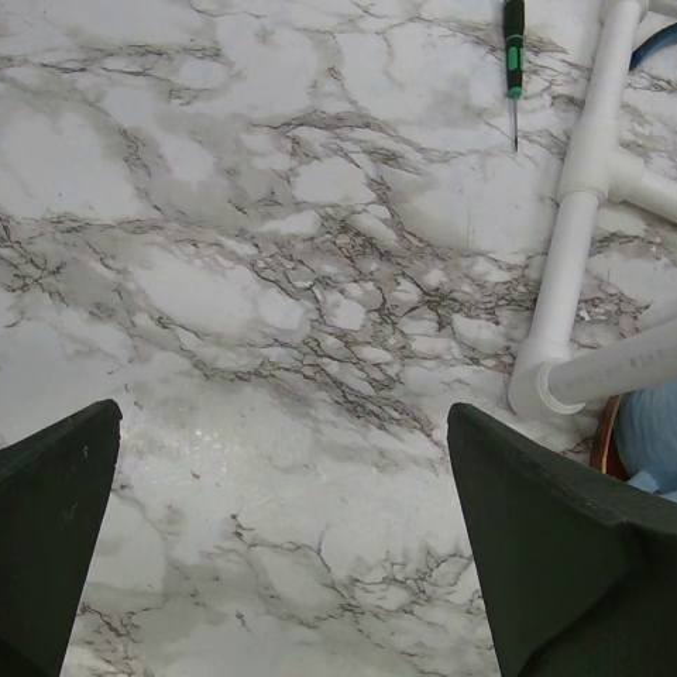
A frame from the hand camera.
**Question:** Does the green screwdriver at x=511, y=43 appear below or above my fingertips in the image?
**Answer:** In the image, the green screwdriver at x=511, y=43 is above the fingertips.

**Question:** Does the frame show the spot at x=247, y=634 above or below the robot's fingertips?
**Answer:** In the frame, the spot at x=247, y=634 is below the robot's fingertips.

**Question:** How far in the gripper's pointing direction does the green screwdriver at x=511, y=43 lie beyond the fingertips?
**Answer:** 38.8 cm more.

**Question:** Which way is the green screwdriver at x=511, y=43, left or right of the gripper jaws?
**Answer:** It's right for the green screwdriver at x=511, y=43.

